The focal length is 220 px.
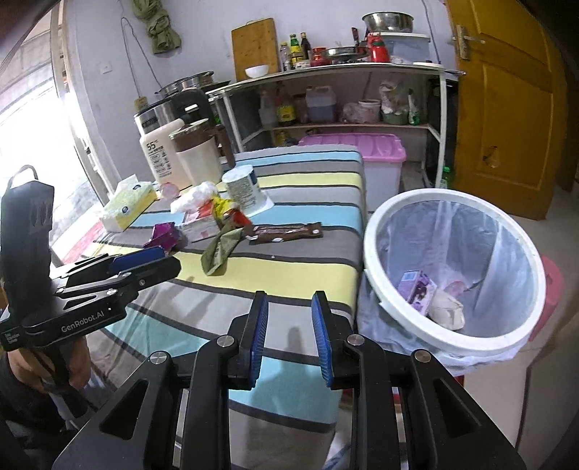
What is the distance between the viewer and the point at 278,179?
387mm

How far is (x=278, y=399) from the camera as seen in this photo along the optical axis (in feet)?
0.438

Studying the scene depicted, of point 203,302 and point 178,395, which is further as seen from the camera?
point 203,302

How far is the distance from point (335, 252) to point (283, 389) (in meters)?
0.146

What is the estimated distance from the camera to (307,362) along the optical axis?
15.3 centimetres

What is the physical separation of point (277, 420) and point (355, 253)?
0.177m

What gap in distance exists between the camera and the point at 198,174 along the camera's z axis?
0.413m

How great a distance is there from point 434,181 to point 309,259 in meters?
1.176

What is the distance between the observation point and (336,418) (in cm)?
12.1

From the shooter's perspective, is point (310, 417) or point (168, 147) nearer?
point (310, 417)

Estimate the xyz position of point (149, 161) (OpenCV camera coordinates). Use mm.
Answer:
(-326, -194, 426)

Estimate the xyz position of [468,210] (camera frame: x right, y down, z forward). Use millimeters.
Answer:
(272, -49, 250)

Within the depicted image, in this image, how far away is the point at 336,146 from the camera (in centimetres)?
46.1

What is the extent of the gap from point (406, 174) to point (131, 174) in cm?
183.8

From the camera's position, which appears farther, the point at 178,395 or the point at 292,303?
the point at 292,303

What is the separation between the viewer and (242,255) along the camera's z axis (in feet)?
0.845

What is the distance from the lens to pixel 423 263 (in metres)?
0.315
